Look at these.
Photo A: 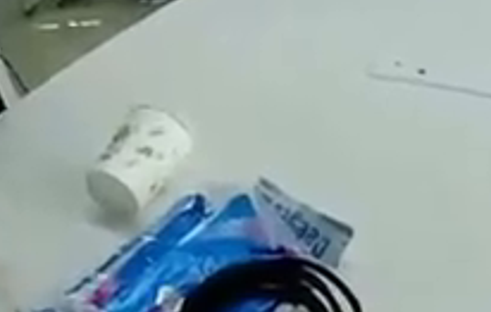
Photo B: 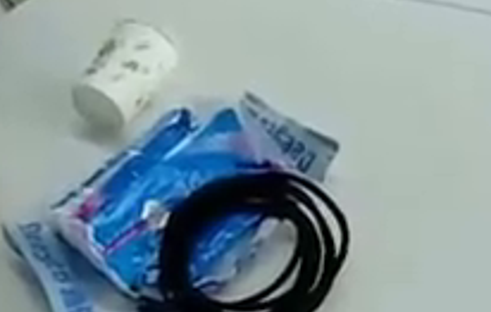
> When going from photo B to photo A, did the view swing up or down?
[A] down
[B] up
B
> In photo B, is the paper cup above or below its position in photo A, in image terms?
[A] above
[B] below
A
